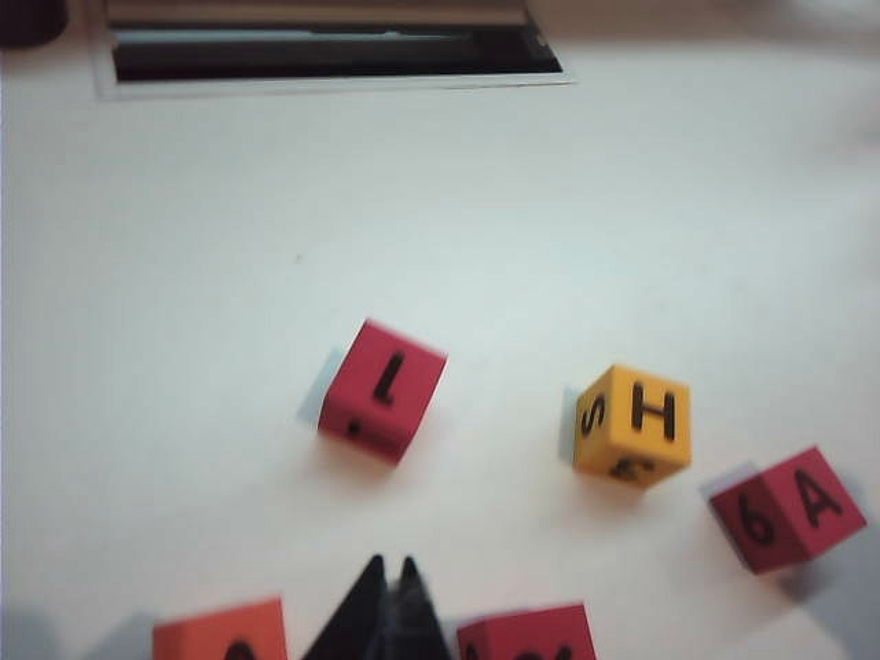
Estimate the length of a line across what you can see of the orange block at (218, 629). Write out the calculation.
Real size ≈ 5.1 cm
Edges: (154, 629), (283, 629)
Size in pixels = 283 - 154 = 129 px
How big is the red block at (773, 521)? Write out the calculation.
Real size ≈ 6.9 cm
Edges: (734, 541), (843, 487)
Size in pixels = sqrt((843 - 734)^2 + (541 - 487)^2) = 122 px
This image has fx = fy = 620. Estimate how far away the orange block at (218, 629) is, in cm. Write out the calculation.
Depth = focal length * real size / size in pixels = 620 * 5.1 / 129 = 24.5 cm
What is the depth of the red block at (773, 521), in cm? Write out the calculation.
Depth = focal length * real size / size in pixels = 620 * 6.9 / 122 = 35.1 cm
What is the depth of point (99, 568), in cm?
30.2
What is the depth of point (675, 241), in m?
0.512
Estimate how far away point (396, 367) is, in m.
0.336
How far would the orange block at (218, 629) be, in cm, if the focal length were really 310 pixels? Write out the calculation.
Depth = focal length * real size / size in pixels = 310 * 5.1 / 129 = 12.3 cm
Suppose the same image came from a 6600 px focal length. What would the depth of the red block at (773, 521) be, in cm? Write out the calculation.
Depth = focal length * real size / size in pixels = 6600 * 6.9 / 122 = 373.3 cm
